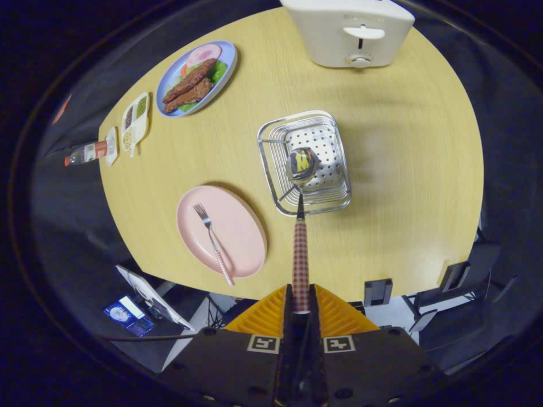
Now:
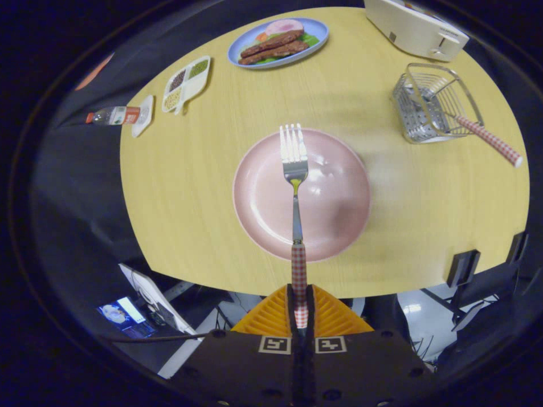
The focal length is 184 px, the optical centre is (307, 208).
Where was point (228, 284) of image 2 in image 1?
[196, 285]
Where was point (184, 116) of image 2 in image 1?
[139, 155]
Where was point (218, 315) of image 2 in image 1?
[210, 304]
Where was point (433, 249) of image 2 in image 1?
[337, 276]
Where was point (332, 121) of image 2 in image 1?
[235, 171]
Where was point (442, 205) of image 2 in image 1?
[341, 243]
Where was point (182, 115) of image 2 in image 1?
[137, 155]
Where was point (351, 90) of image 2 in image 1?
[251, 135]
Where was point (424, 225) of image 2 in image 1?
[323, 258]
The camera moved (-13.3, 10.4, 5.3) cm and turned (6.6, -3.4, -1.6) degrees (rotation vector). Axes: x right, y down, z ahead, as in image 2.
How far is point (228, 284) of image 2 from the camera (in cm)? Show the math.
Match in image 1: (196, 285)
Lens distortion: too large to triangulate
Depth ≈ 36.0 cm
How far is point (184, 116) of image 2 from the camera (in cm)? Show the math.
Match in image 1: (139, 155)
Lens distortion: too large to triangulate
Depth ≈ 28.1 cm
